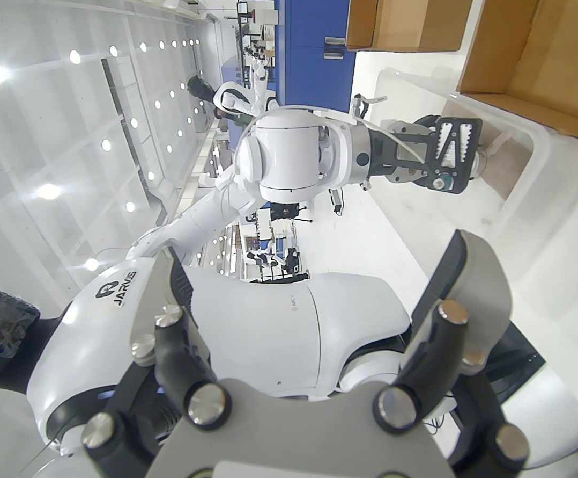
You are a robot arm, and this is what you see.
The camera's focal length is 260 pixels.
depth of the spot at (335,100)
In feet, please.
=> 4.3 ft
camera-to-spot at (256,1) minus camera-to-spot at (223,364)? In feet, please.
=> 12.5 ft
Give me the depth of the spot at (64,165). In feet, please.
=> 13.1 ft
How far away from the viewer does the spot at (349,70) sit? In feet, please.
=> 4.1 ft
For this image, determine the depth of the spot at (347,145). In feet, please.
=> 0.9 ft
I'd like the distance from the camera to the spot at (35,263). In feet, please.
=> 11.4 ft
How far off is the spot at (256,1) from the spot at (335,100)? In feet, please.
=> 15.0 ft
